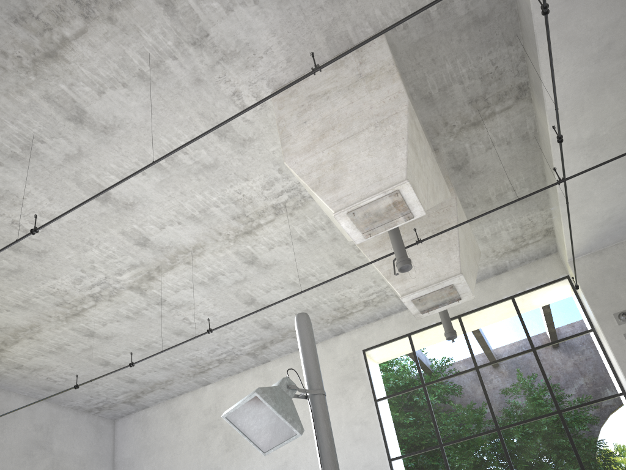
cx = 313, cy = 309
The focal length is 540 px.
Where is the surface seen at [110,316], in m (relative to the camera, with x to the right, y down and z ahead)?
(-5.07, 0.17, 13.44)

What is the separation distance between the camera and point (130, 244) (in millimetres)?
11185

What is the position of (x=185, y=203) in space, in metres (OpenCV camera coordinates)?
(-2.47, -2.06, 10.41)

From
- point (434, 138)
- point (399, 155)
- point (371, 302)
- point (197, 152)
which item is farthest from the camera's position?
point (371, 302)

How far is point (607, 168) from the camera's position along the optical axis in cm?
1047

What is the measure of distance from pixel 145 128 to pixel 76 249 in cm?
356

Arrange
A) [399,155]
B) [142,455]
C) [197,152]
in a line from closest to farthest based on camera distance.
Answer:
[399,155], [197,152], [142,455]

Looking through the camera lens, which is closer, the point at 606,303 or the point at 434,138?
the point at 434,138

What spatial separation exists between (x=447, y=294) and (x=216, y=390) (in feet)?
34.4

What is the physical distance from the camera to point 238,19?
7.46 meters

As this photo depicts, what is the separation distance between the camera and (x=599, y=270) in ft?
42.5

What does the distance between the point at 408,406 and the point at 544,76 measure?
24685mm

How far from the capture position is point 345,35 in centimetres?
793

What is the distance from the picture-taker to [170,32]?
7.45 m

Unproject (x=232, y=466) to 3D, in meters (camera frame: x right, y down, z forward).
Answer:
(-2.46, 4.80, 16.45)

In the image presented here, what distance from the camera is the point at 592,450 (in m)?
25.3

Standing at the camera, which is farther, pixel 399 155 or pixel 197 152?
pixel 197 152

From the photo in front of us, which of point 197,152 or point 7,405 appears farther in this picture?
point 7,405

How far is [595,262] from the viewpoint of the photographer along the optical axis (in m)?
13.1

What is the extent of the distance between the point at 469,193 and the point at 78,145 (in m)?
7.77

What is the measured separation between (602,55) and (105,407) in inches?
664

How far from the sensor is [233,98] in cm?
855

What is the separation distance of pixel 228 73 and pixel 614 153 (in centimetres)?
728
